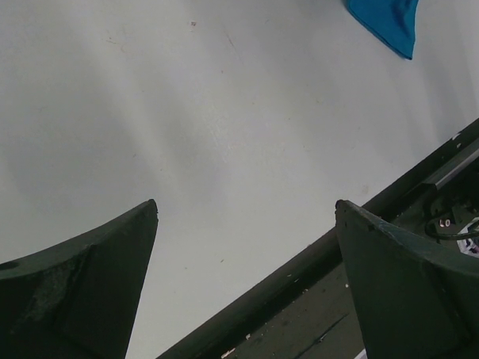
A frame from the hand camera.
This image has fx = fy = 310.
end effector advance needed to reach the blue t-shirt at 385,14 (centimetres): 28.1
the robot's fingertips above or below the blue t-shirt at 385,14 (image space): below
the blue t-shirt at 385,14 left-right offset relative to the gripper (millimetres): right: 160
